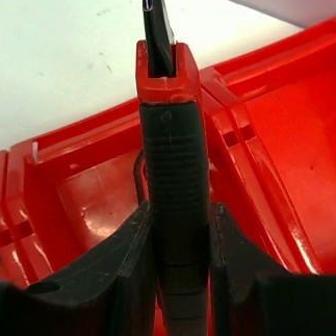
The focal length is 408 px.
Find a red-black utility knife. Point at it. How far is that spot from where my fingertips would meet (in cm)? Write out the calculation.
Where the fingertips would meet: at (183, 211), depth ≈ 14.9 cm
Red-black utility knife: at (171, 151), depth ≈ 10.8 cm
Ahead = object depth − fingertip depth = 10.8 − 14.9 = -4.1 cm
Right of the fingertips ≈ -0.2 cm
Down from the fingertips ≈ -2.0 cm
Total distance = √(ahead² + right² + down²) = √((-4.1)² + (-0.2)² + (-2.0)²) = 4.6 cm
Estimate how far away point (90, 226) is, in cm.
26.0
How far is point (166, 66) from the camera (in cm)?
10.2
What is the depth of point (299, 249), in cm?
19.9
